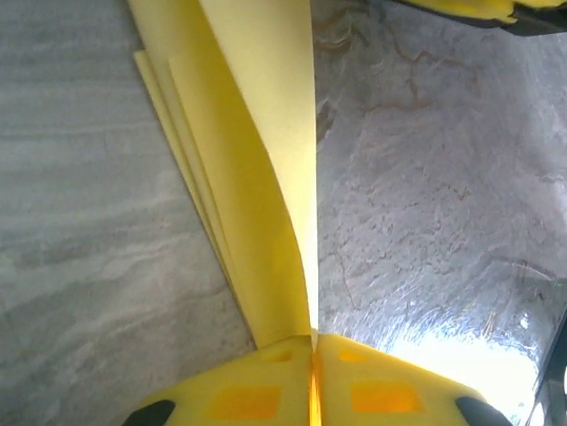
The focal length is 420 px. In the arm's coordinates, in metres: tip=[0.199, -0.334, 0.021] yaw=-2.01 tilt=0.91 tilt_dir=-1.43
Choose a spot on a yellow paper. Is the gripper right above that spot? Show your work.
Yellow paper: at (232, 96)
Going straight down, the gripper lands at: (288, 349)
Error right in the picture ≈ -0.019 m
Error up in the picture ≈ 0.055 m
Picture right, in the arm's axes = (cos(yaw), sin(yaw)) = (cos(-2.01), sin(-2.01)) = (-0.425, -0.905)
Picture up, in the arm's axes = (-sin(yaw), cos(yaw)) = (0.905, -0.425)
Move = error right × picture right + error up × picture up = -0.019 × (-0.425, -0.905) + 0.055 × (0.905, -0.425) = (0.058, -0.006) m
New position = tip + move = (0.199, -0.334) + (0.058, -0.006) = (0.257, -0.340) m
Distance to move = √(0.058² + (-0.006)²) = 0.058 m
Lined up (within 0.02 m)? 0.058 ≥ 0.02, so no
